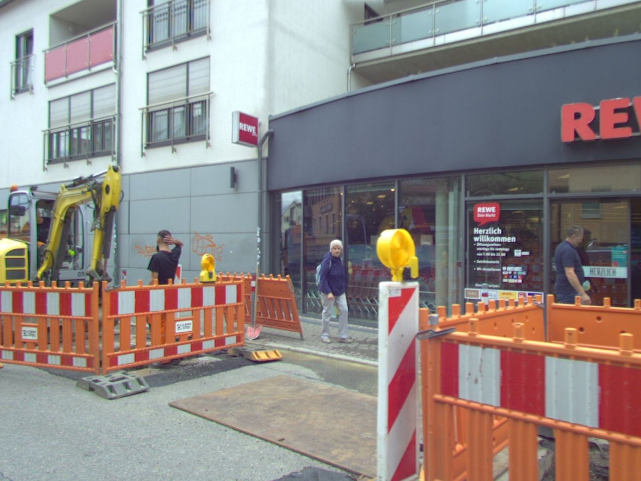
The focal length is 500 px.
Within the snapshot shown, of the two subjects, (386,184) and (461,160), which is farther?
(386,184)

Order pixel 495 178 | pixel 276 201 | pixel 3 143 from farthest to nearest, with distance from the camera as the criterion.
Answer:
pixel 3 143 > pixel 276 201 > pixel 495 178

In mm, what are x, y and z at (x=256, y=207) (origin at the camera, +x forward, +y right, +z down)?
(12032, -1544, -770)

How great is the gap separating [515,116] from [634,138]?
65.8 inches

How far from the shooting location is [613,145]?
23.1 ft

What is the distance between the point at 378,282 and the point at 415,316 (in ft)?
5.57

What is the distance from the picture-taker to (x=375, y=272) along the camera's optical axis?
11.9m

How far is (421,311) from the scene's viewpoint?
10306 mm

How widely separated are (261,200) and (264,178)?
0.52 meters

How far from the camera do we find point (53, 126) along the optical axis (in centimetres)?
1742

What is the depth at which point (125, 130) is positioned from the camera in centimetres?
1509

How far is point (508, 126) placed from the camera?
25.4ft

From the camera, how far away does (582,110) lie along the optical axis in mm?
7023

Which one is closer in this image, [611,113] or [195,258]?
[611,113]

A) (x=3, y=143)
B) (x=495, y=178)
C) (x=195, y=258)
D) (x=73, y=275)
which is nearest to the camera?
(x=73, y=275)

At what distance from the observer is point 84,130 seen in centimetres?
1664

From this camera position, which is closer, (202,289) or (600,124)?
(202,289)

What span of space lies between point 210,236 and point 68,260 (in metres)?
3.87

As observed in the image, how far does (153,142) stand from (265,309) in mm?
7878

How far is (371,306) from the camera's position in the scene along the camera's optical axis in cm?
1174

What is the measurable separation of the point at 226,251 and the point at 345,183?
413cm

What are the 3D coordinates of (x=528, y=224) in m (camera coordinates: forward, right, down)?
(7.74, 3.28, -0.25)

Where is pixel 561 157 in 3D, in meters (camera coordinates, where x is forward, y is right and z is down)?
(7.33, 3.60, -1.21)
